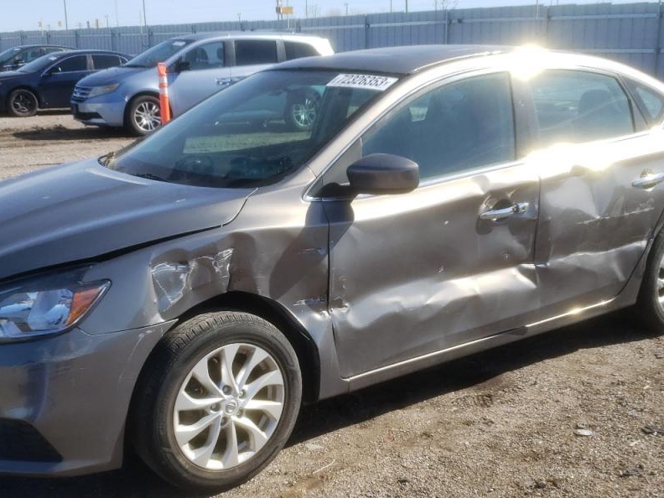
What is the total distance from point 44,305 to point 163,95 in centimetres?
1100

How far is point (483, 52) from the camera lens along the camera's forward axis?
4765 millimetres

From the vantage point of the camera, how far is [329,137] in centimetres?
411

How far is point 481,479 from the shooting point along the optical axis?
3.84 m

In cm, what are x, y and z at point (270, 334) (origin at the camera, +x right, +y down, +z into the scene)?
(-24, 34, 368)

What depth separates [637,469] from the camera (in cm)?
392

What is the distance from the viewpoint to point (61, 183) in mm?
4296

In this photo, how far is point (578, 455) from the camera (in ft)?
13.3

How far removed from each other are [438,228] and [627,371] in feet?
5.09

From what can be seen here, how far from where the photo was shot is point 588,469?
3919mm

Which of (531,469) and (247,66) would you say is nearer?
(531,469)

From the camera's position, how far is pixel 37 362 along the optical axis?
127 inches

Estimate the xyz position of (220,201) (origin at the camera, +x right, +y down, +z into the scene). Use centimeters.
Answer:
(-45, -19, 374)

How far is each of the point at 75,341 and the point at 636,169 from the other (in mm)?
3226

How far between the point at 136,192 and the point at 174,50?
42.3ft

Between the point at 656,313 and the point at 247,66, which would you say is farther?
the point at 247,66

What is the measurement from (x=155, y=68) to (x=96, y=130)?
2291 mm

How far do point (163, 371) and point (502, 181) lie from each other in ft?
6.36

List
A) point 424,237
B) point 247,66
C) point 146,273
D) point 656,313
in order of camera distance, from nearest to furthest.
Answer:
1. point 146,273
2. point 424,237
3. point 656,313
4. point 247,66

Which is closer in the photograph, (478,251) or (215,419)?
(215,419)

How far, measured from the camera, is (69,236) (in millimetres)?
3477

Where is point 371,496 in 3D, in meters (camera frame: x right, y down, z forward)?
(0.16, 0.98, 3.69)

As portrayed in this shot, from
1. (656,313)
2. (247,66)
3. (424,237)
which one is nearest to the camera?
(424,237)
